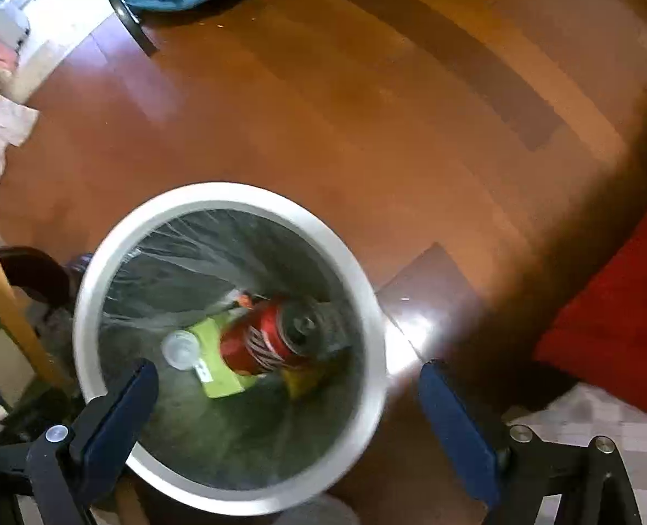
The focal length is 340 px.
Q1. Which has more distance from the camera: the point at [76, 392] or the point at [195, 127]?
A1. That's the point at [195, 127].

Q2. Which has more distance from the camera: the point at [468, 57] or the point at [29, 202]?
A2. That's the point at [29, 202].

Q3. For this image, determine the depth of the point at [241, 38]. A rough figure will do.
A3. About 55 centimetres from the camera.

Q4. Estimate the distance that separates the point at [468, 57] and the point at [29, 202]. A rough figure will do.
A4. 99 centimetres or so.

Q5. Less than 30 centimetres between the lens and the point at [256, 178]? (Y/N)
A5. N

